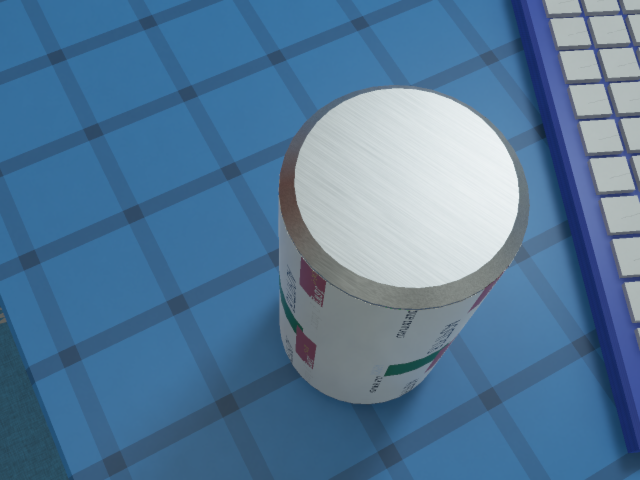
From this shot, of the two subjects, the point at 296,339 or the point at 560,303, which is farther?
the point at 560,303

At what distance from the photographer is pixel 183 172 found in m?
0.327

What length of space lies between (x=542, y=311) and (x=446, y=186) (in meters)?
0.139

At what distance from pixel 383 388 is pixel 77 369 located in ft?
0.394

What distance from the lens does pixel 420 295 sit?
7.10 inches

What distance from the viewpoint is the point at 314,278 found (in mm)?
190

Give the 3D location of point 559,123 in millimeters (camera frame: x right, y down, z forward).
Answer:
(106, -52, 330)

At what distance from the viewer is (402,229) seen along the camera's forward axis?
0.186 meters

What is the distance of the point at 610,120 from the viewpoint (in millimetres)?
329

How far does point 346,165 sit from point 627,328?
0.529ft

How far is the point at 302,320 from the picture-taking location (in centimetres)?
22.9

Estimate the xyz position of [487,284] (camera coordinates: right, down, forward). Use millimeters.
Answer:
(42, 11, 185)

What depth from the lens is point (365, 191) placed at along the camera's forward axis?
0.190 meters

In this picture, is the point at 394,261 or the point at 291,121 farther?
the point at 291,121

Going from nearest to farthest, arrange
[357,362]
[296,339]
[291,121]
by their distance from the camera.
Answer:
[357,362], [296,339], [291,121]

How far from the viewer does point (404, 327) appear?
0.641ft

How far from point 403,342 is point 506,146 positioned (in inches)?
2.38
